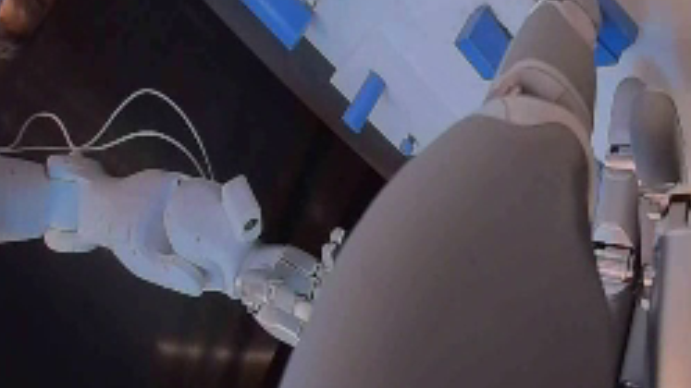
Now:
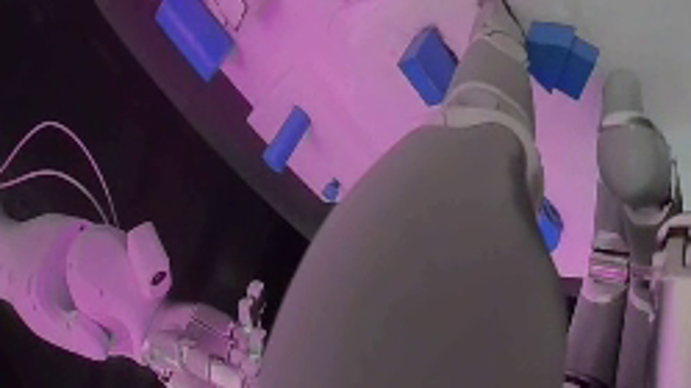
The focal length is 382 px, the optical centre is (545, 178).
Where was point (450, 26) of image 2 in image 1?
[502, 5]
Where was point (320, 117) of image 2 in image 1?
[394, 81]
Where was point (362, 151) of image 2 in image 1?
[434, 112]
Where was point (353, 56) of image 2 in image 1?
[420, 28]
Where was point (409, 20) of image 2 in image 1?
out of view
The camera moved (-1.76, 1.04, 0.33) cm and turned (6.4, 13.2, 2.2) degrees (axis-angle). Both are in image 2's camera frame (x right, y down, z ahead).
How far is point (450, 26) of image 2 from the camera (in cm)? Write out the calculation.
In image 1: (502, 5)
Lens distortion: too large to triangulate
Depth by eye ≈ 15.6 cm
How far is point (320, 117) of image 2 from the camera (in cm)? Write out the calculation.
In image 1: (394, 81)
Lens distortion: too large to triangulate
Depth by eye ≈ 24.5 cm
